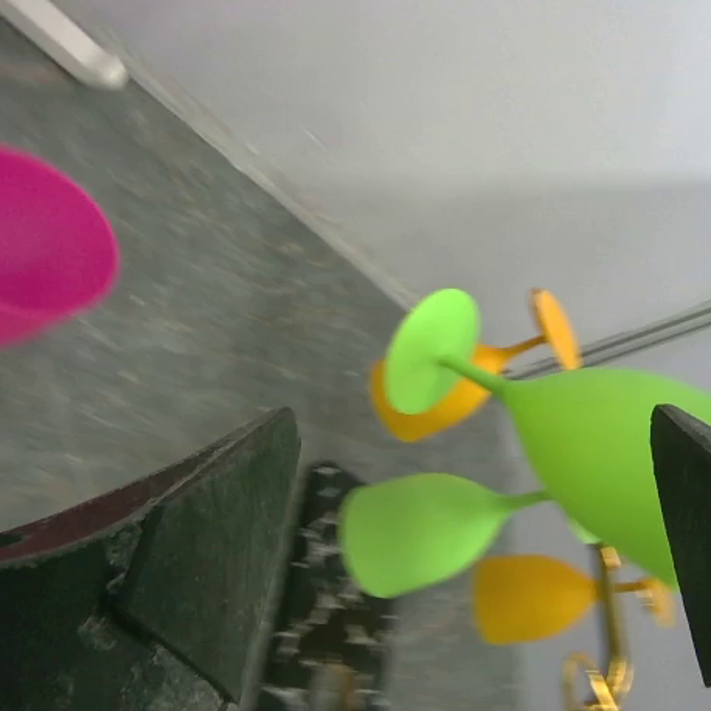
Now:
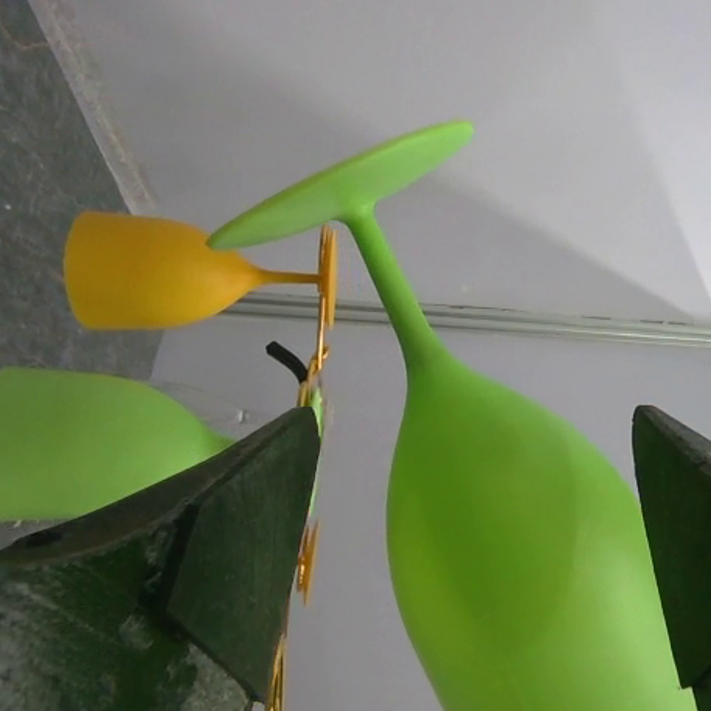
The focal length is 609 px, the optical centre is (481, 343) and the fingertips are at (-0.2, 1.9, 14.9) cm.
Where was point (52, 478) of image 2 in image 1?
[401, 562]
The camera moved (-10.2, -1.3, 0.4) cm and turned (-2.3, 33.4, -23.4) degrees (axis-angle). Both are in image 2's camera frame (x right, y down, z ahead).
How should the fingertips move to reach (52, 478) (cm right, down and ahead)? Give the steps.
Same point in image 1: (401, 562)
Lens distortion: small
With the camera's turn undone = (401, 562) rotated by (2.3, -33.4, 23.4) degrees = (-151, 452)
Parallax in x = -151 - 52 = -203 px
Pixels from centre = -151 - 481 = -632 px
Depth = (focal length × move right - pixels from centre × move ahead) / parallax = (609 × (-10.2) - (-632) × 0.4) / (-203) = (-6211.8 - (-252.8)) / (-203) = -5959 / (-203) = 29.4 cm
Right of the camera ≈ -21.1 cm
Down from the camera ≈ 6.6 cm
From the fingertips = (right, down, depth) - fingertips = (-21.1, 6.6, 29.4) - (-0.2, 1.9, 14.9) = (-20.9, 4.7, 14.5) cm
Would closing now pinch that exact spot? no
